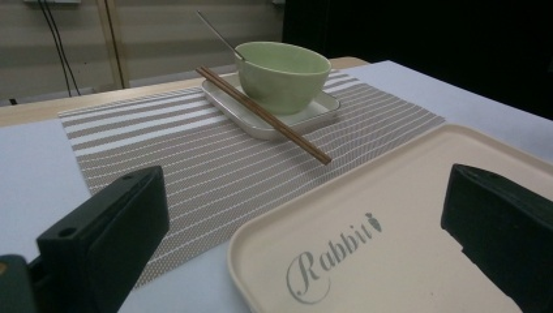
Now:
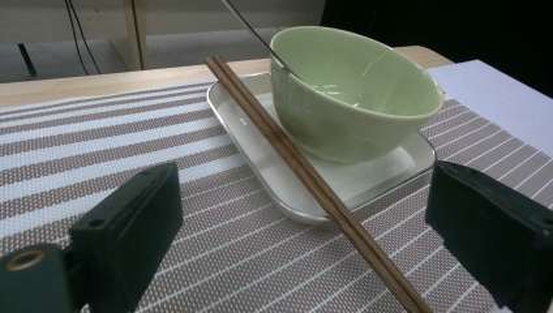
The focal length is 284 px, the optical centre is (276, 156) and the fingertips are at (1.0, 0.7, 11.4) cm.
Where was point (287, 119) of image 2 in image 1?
[248, 88]
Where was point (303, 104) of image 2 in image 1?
[255, 76]
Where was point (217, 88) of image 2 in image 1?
[206, 83]
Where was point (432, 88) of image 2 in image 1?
[325, 61]
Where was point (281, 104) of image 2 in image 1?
[244, 81]
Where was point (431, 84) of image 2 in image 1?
[325, 62]
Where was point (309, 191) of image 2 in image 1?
[263, 118]
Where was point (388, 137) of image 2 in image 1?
[302, 89]
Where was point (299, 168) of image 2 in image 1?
[258, 111]
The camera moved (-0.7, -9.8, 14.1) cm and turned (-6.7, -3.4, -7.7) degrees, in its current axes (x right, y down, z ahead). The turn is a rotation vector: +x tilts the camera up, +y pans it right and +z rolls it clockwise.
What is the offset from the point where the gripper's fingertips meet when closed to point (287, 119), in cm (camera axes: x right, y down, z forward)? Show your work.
In image 1: (248, 88)
Lens distortion: small
Without the rotation = (248, 88) rotated by (6.7, 3.4, 7.7) degrees = (276, 50)
Disparity in y = 50 - 119 = -69 px
Pixels from centre = 50 - 156 = -106 px
Depth = (focal length * move down - pixels from centre * move ahead) / disparity = (284 * (-9.8) - (-106) * 14.1) / (-69) = (-2783.2 - (-1494.6)) / (-69) = -1288.6 / (-69) = 18.7 cm
Right of the camera = (x - centre x) * depth / focal length = (287 - 276) * 18.7 / 284 = 0.7 cm
Down from the camera = (y - centre y) * depth / focal length = (119 - 156) * 18.7 / 284 = -2.4 cm
From the fingertips = (right, down, depth) - fingertips = (0.7, -2.4, 18.7) - (1.0, 0.7, 11.4) = (-0.3, -3.1, 7.3) cm
Would the fingertips close on that exact spot? no
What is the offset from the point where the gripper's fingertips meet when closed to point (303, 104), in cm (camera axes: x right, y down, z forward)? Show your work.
In image 1: (255, 76)
Lens distortion: small
Without the rotation = (255, 76) rotated by (6.7, 3.4, 7.7) degrees = (285, 38)
Disparity in y = 38 - 104 = -66 px
Pixels from centre = 38 - 156 = -118 px
Depth = (focal length * move down - pixels from centre * move ahead) / disparity = (284 * (-9.8) - (-118) * 14.1) / (-66) = (-2783.2 - (-1663.8)) / (-66) = -1119.4 / (-66) = 17.0 cm
Right of the camera = (x - centre x) * depth / focal length = (303 - 276) * 17.0 / 284 = 1.6 cm
Down from the camera = (y - centre y) * depth / focal length = (104 - 156) * 17.0 / 284 = -3.1 cm
From the fingertips = (right, down, depth) - fingertips = (1.6, -3.1, 17.0) - (1.0, 0.7, 11.4) = (0.6, -3.8, 5.6) cm
Would the fingertips close on that exact spot? no
